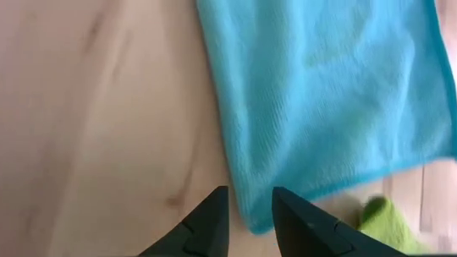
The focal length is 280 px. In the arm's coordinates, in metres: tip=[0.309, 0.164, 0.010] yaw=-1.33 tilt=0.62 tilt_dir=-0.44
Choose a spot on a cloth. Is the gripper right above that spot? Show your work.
Cloth: at (383, 225)
Going straight down, the gripper lands at: (237, 195)
Error right in the image ~ 0.084 m
Error up in the image ~ -0.016 m
Image right, in the arm's axes = (cos(yaw), sin(yaw)) = (cos(-1.33), sin(-1.33)) = (0.238, -0.971)
Image up, in the arm's axes = (-sin(yaw), cos(yaw)) = (0.971, 0.238)
Move = error right * image right + error up * image up = 0.084 * (0.238, -0.971) + (-0.016) * (0.971, 0.238) = (0.004, -0.085) m
Target = tip + move = (0.309, 0.164) + (0.004, -0.085) = (0.313, 0.079) m
Length of the move = sqrt(0.004**2 + (-0.085)**2) = 0.085 m
Lined up (within 0.02 m)? 0.085 >= 0.02, so no
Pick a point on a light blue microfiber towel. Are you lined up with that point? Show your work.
Light blue microfiber towel: at (331, 68)
Going straight down, the gripper lands at: (237, 195)
Error right in the image ~ 0.066 m
Error up in the image ~ 0.075 m
Image right, in the arm's axes = (cos(yaw), sin(yaw)) = (cos(-1.33), sin(-1.33)) = (0.238, -0.971)
Image up, in the arm's axes = (-sin(yaw), cos(yaw)) = (0.971, 0.238)
Move = error right * image right + error up * image up = 0.066 * (0.238, -0.971) + 0.075 * (0.971, 0.238) = (0.089, -0.046) m
Target = tip + move = (0.309, 0.164) + (0.089, -0.046) = (0.398, 0.118) m
Length of the move = sqrt(0.089**2 + (-0.046)**2) = 0.100 m
Lined up (within 0.02 m)? 0.100 >= 0.02, so no
